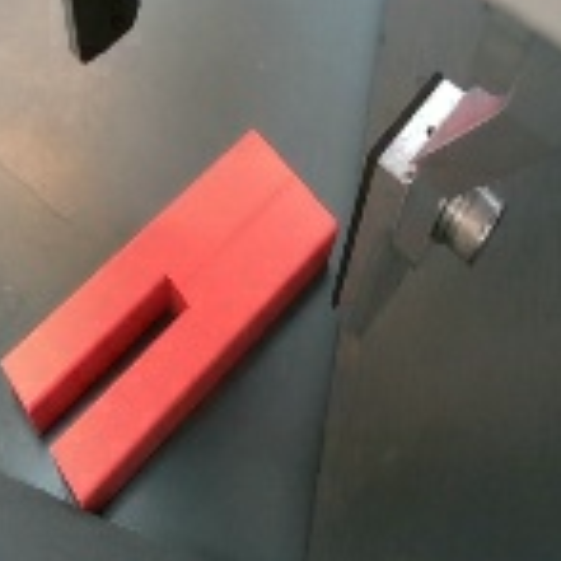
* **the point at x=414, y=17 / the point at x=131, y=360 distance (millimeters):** 142
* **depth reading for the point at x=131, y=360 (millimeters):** 180
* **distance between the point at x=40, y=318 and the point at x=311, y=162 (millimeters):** 104
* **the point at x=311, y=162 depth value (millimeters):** 220
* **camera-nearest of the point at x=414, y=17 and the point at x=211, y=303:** point at x=211, y=303
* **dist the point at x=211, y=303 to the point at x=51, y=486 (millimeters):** 61
